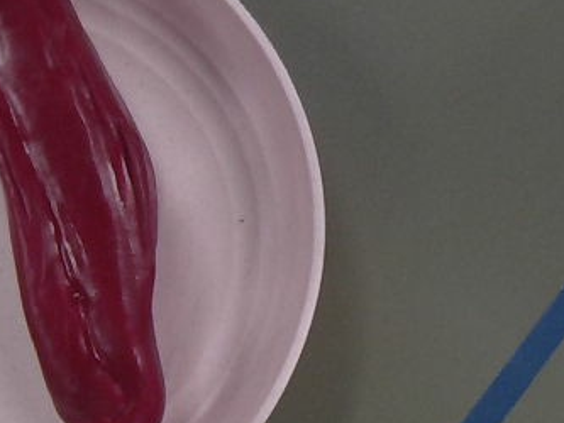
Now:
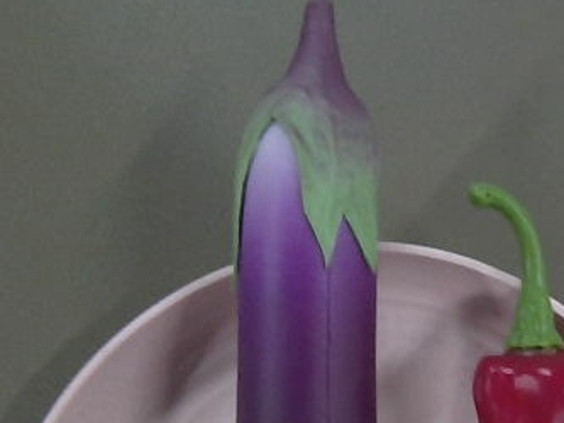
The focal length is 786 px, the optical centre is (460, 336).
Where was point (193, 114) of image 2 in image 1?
out of view
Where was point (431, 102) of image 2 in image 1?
out of view
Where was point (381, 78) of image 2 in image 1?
out of view
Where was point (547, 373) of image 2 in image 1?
moved
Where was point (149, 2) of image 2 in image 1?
out of view
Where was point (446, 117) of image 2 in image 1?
out of view
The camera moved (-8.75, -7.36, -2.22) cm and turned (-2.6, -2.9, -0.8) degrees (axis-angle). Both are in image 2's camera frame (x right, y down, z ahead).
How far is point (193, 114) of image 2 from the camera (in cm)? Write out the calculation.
Same point in image 1: out of view, so can't triangulate
Depth by eye ≈ 25.7 cm
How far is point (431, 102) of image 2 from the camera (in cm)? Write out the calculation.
Same point in image 1: out of view, so can't triangulate
Depth by eye ≈ 26.4 cm
